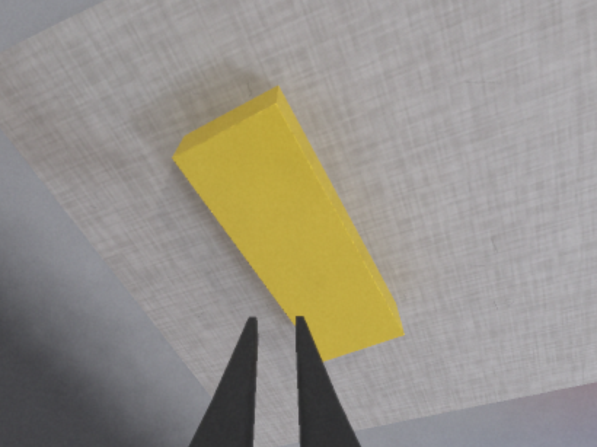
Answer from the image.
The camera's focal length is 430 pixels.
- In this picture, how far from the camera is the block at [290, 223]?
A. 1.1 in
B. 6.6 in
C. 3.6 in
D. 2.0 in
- B
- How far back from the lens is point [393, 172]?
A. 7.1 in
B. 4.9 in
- A
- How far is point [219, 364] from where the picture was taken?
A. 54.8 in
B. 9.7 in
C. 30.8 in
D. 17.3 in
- B
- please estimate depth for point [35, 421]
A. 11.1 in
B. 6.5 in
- A
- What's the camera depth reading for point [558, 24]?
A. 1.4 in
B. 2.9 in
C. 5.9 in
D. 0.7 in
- C
